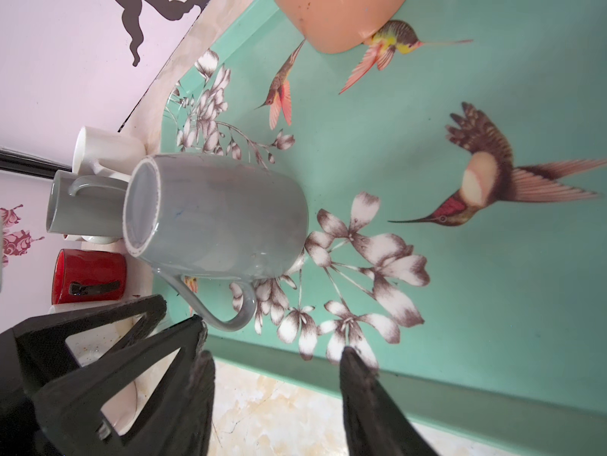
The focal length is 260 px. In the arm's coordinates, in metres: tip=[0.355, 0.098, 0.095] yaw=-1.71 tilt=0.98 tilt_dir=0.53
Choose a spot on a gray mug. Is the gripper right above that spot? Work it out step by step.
Gray mug: at (87, 198)
Going straight down, the gripper lands at: (369, 336)
Gap right in the picture ≈ -0.336 m
Gap up in the picture ≈ 0.132 m
Picture right, in the arm's axes = (cos(yaw), sin(yaw)) = (cos(-1.71), sin(-1.71)) = (-0.139, -0.990)
Picture up, in the arm's axes = (-sin(yaw), cos(yaw)) = (0.990, -0.139)
Move = gap right * picture right + gap up * picture up = -0.336 * (-0.139, -0.990) + 0.132 * (0.990, -0.139) = (0.177, 0.314) m
Target = tip + move = (0.355, 0.098) + (0.177, 0.314) = (0.532, 0.412) m
Length of the move = sqrt(0.177^2 + 0.314^2) = 0.360 m
Lined up (within 0.02 m)? 0.360 >= 0.02, so no
